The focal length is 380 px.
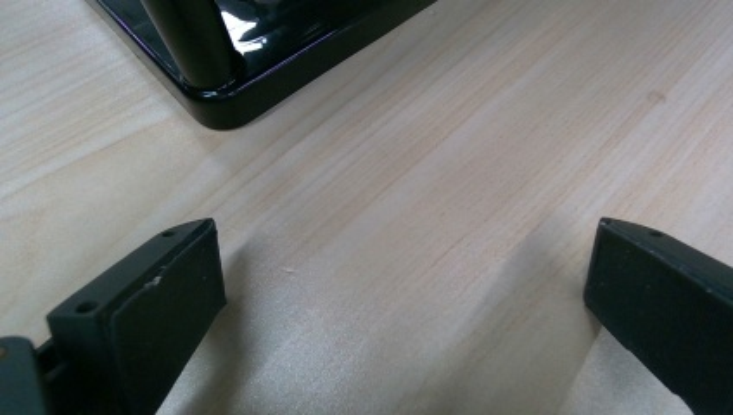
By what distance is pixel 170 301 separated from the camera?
65 mm

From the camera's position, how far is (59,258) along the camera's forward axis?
0.100 meters

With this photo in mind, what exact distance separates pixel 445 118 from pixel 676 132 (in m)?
0.076

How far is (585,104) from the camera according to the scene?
0.415 ft

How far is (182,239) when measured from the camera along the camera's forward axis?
0.071 m

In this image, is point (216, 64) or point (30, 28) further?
point (30, 28)

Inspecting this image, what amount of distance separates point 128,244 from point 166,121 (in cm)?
4.2

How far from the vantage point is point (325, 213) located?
0.107 m

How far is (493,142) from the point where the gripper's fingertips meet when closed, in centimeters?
4.2

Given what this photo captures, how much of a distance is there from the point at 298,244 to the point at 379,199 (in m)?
0.026

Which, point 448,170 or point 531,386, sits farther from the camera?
point 448,170

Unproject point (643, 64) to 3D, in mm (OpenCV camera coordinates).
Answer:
(100, -52, 135)

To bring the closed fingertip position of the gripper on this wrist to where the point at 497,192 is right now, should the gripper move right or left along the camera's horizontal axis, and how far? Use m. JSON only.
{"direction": "right", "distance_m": 0.029}

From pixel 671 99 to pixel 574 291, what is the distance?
83 millimetres

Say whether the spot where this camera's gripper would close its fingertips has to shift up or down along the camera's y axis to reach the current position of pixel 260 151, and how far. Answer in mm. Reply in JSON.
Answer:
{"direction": "up", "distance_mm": 25}

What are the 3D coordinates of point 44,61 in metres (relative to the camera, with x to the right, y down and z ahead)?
(-0.115, -0.052, 0.132)

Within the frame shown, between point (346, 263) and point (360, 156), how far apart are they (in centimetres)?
3.4

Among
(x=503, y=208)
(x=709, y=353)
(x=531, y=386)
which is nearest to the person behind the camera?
(x=709, y=353)

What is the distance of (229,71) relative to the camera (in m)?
0.109

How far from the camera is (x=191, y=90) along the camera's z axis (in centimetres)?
11.0

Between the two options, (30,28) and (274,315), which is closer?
(274,315)

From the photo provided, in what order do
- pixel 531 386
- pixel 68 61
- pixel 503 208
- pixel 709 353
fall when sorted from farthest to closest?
1. pixel 68 61
2. pixel 503 208
3. pixel 531 386
4. pixel 709 353

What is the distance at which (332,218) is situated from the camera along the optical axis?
106 millimetres

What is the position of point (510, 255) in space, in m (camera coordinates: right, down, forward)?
(0.039, 0.013, 0.102)

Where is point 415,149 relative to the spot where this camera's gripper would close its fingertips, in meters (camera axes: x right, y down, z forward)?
(0.006, -0.026, 0.004)

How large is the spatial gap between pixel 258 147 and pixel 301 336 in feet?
0.192

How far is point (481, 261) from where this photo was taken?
101mm
